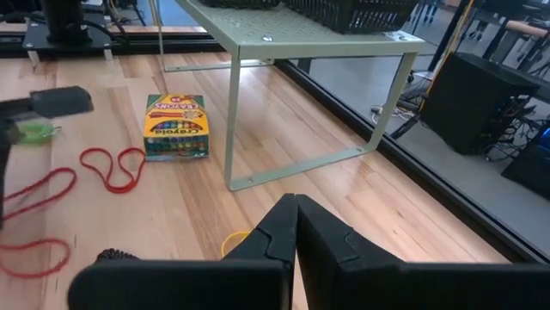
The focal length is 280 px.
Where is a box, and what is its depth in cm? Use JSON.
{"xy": [176, 139], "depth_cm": 31.7}
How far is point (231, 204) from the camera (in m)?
0.28
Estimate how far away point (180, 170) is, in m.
0.31
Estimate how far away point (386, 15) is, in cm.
28.2
